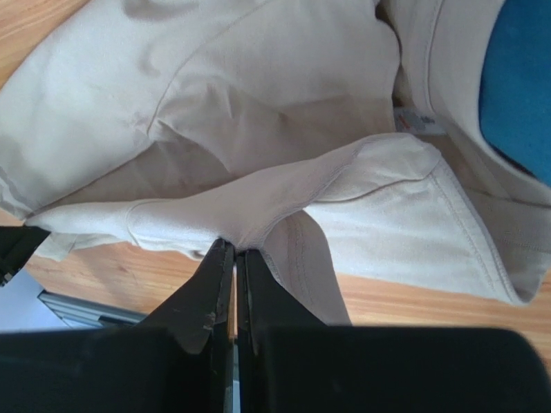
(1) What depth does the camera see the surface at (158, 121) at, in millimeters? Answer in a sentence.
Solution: The camera is separated from the surface at (158, 121) by 327 mm.
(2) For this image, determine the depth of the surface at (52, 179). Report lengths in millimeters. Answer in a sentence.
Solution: The surface at (52, 179) sits 447 mm from the camera.
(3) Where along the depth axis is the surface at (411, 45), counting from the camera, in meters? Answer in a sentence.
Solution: In this image, the depth of the surface at (411, 45) is roughly 0.193 m.
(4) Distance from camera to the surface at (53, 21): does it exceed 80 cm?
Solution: No
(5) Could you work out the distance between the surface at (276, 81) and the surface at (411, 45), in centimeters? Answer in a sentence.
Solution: The distance separating the surface at (276, 81) and the surface at (411, 45) is roughly 8.4 cm.
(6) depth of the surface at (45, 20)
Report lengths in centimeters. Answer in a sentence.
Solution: The camera sees the surface at (45, 20) at a depth of 31.3 cm.
